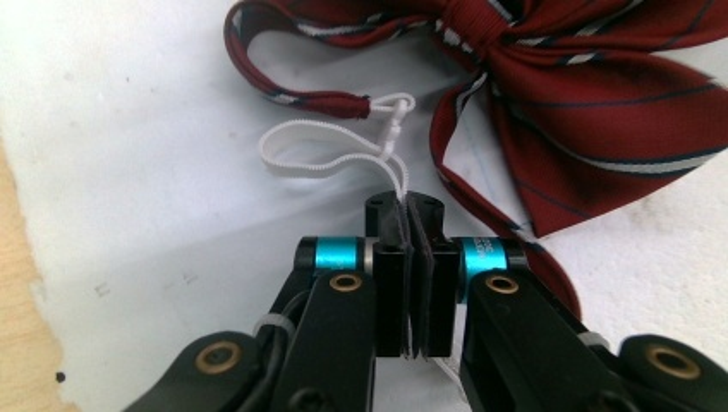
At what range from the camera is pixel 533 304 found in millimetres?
65

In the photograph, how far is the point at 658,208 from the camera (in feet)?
0.380

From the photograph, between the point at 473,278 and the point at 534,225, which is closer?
the point at 473,278

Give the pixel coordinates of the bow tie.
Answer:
(601, 110)

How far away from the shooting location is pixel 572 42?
0.283ft

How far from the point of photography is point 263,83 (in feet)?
0.346

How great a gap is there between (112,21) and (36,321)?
3.76 inches

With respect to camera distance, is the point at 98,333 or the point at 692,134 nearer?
the point at 692,134

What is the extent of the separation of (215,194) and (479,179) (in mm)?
82

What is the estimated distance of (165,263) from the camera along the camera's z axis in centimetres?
11.3

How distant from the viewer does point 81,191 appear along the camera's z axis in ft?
0.374

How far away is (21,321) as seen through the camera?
11.2 cm

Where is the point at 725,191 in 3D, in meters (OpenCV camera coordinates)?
(0.113, -0.005, 0.116)

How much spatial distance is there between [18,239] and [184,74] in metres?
0.071

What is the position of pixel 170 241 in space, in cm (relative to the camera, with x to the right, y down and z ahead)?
(-5.9, 1.1, 11.3)

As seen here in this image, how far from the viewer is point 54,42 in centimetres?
11.7

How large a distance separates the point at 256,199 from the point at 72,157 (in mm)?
59

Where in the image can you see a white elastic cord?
(327, 155)
